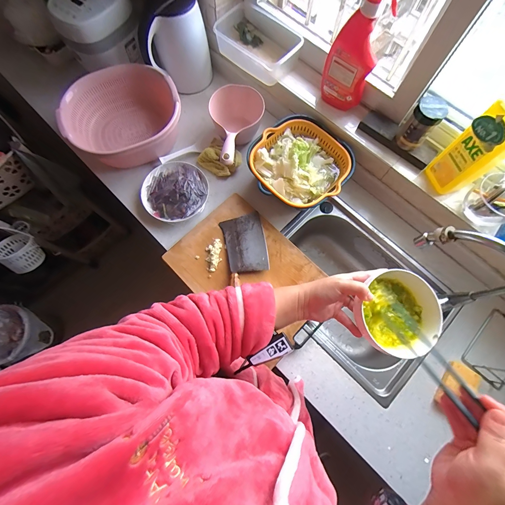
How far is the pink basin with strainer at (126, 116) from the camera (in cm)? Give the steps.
Opposite edges: (55, 114), (180, 114)
Real span ≈ 33.3 cm
Span in the image = 180 − 55 = 125 px
Focal length ≈ 260 px
Depth = focal length × real span ÷ span in the image = 260 × 33.3 ÷ 125 = 69.3 cm
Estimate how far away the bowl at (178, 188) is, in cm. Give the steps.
Opposite edges: (140, 191), (209, 191)
Real span ≈ 19.1 cm
Span in the image = 209 − 140 = 69 px
Depth = focal length × real span ÷ span in the image = 260 × 19.1 ÷ 69 = 72.0 cm
